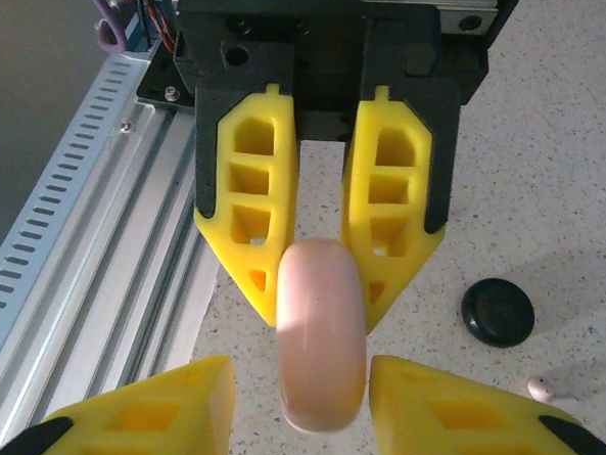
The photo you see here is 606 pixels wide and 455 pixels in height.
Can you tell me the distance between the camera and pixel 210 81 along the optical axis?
105 mm

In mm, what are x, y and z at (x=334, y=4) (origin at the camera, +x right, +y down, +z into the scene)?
(8, -58, 104)

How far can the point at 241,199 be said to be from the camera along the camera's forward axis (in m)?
0.106

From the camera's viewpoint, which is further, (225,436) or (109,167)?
(109,167)

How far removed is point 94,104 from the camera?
14.41 inches

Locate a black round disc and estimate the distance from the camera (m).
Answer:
(498, 313), 0.278 m

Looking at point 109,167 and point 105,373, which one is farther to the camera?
point 109,167

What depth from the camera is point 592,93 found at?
391 mm

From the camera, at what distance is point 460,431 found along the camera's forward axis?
59mm

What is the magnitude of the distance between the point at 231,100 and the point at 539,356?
28.9 centimetres

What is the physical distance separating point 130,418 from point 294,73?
9.3cm

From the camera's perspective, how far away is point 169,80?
1.201 ft

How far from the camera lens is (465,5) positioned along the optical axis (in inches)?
4.32

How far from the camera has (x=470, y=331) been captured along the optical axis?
0.930 ft

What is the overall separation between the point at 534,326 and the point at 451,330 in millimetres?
63

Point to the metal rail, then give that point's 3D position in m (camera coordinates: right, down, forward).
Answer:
(91, 234), at (-0.168, 0.006, 0.313)

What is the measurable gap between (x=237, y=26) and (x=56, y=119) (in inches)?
12.93

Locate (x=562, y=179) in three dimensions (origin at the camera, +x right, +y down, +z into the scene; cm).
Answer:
(22.6, -4.2, 34.9)

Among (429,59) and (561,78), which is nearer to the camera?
(429,59)
